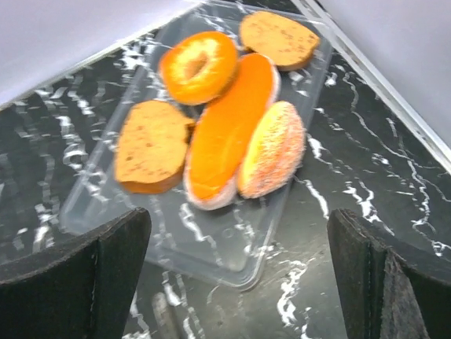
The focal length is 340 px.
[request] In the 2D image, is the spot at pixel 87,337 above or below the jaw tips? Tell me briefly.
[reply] In the 2D image, the spot at pixel 87,337 is below the jaw tips.
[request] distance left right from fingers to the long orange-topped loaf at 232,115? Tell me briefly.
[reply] Close to 0.016 m left.
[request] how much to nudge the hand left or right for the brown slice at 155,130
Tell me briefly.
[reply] Just about 0.113 m left.
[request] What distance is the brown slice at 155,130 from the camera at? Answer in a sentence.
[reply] I'd say 0.422 m.
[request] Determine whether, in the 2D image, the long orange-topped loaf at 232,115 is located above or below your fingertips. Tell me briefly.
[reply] In the 2D image, the long orange-topped loaf at 232,115 is above the fingertips.
